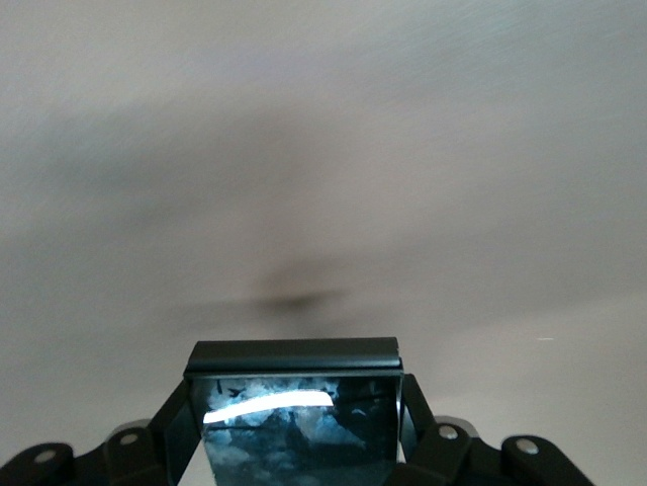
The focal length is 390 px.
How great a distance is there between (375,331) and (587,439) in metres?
0.161

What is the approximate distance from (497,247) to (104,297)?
19.2cm

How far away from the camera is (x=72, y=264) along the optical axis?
18.2 cm

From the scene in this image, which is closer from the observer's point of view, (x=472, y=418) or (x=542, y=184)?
(x=542, y=184)

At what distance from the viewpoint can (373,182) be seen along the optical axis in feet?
0.571

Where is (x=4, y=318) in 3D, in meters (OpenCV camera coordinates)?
(-0.158, 0.036, 0.191)

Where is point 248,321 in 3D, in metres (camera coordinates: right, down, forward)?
(-0.039, 0.039, 0.198)

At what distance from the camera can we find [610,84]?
163mm

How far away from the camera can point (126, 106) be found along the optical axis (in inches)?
6.21

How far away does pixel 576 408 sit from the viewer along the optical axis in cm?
23.0

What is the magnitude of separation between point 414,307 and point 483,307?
0.118 ft

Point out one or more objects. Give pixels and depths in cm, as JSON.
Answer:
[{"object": "phone", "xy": [298, 415], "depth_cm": 13.3}]

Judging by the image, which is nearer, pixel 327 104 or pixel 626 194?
pixel 327 104

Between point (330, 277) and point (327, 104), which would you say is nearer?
point (327, 104)

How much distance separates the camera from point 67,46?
0.149 metres

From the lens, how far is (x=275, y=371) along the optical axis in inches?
5.13

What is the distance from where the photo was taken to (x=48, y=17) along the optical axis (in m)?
0.145

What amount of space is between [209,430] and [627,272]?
0.689 feet
